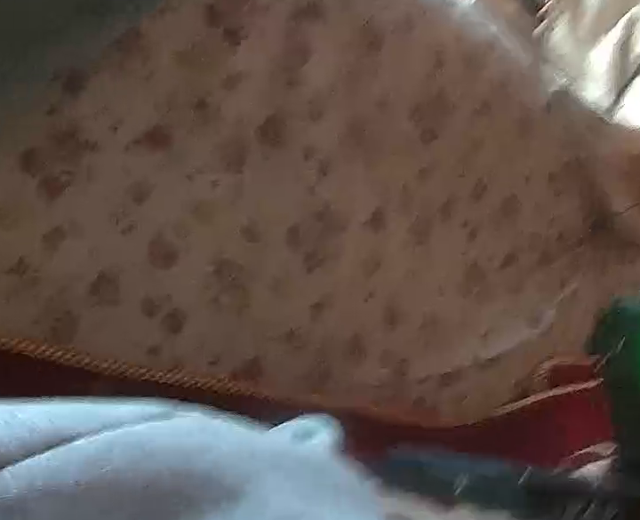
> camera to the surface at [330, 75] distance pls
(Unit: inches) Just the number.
21.6
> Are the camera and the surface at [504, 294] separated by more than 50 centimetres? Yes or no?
yes
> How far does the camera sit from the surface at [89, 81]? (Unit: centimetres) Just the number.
43.7
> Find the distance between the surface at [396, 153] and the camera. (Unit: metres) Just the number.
0.604
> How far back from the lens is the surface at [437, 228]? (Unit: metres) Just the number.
0.653
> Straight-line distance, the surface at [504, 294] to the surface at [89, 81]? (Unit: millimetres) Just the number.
559
